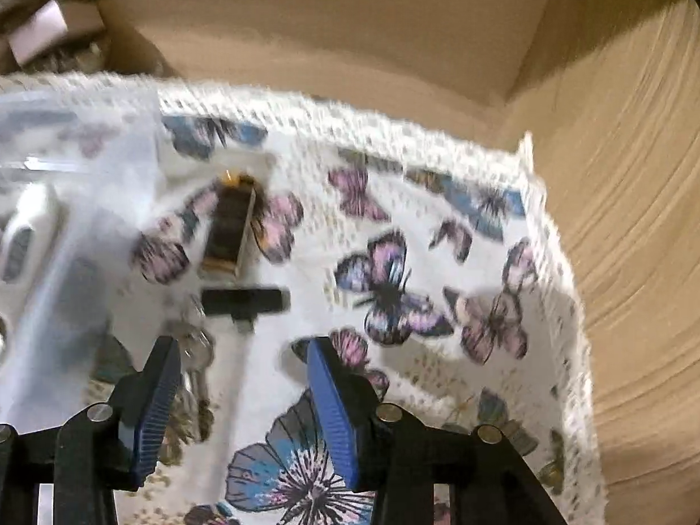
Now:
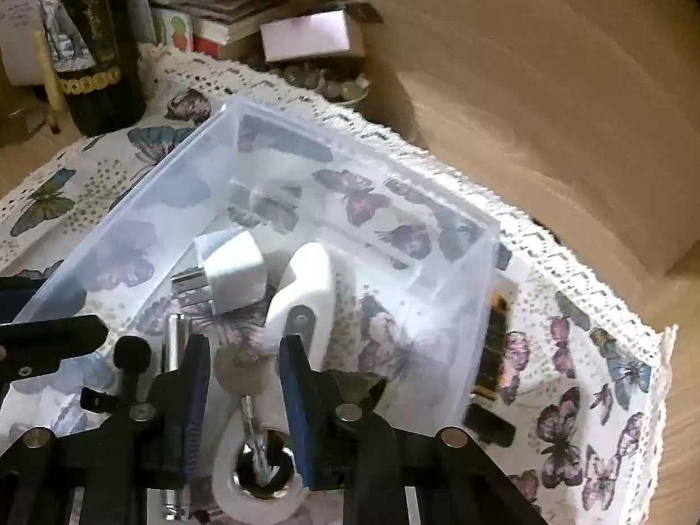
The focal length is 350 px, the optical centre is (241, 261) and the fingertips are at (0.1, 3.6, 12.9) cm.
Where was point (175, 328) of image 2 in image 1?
out of view
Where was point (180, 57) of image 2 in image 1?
out of view
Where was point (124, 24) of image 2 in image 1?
out of view
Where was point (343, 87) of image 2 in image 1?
[76, 59]
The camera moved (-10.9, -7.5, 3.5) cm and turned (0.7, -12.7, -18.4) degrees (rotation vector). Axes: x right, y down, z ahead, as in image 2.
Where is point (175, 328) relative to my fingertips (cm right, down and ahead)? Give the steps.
Same point in image 1: out of view, so can't triangulate
Estimated depth ≈ 17.5 cm
Right of the camera = (x − centre x) × depth ÷ focal length = (175 − 241) × 17.5 ÷ 350 = -3.3 cm
Down from the camera = (y − centre y) × depth ÷ focal length = (328 − 261) × 17.5 ÷ 350 = 3.4 cm
Offset = (right, down, depth) − fingertips = (-3.3, 3.4, 17.5) − (0.1, 3.6, 12.9) = (-3.4, -0.2, 4.6) cm
Would closing now pinch that exact spot? no
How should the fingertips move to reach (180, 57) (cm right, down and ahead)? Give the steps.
Same point in image 1: out of view, so can't triangulate
Estimated depth ≈ 25.6 cm
Right of the camera ≈ -5.1 cm
Down from the camera ≈ -17.3 cm
Offset = (right, down, depth) − fingertips = (-5.1, -17.3, 25.6) − (0.1, 3.6, 12.9) = (-5.2, -20.9, 12.7) cm
Would closing now pinch that exact spot? no
